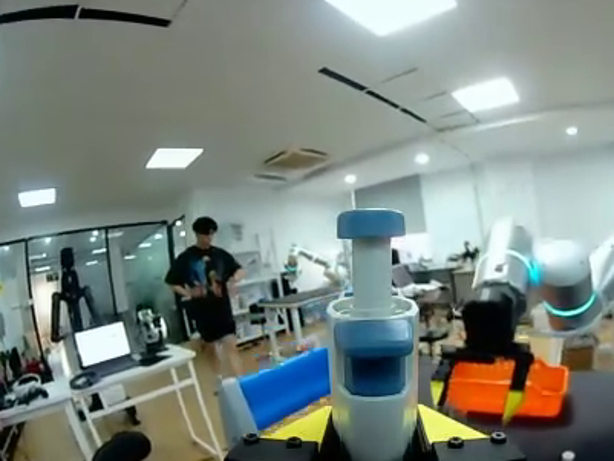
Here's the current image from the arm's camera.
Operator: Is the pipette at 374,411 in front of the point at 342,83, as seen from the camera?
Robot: yes
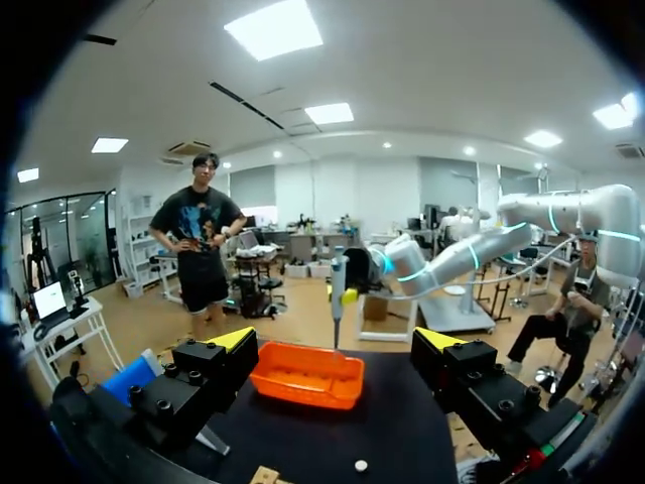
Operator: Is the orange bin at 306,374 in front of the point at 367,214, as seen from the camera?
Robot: yes
